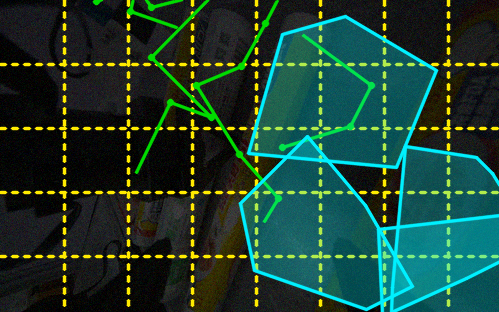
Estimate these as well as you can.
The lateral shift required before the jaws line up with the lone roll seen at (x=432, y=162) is 3 in to the right.
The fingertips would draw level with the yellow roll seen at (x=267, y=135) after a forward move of 3 in.
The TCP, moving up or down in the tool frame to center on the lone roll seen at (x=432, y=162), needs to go 2 in up.
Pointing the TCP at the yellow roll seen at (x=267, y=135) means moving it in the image up.
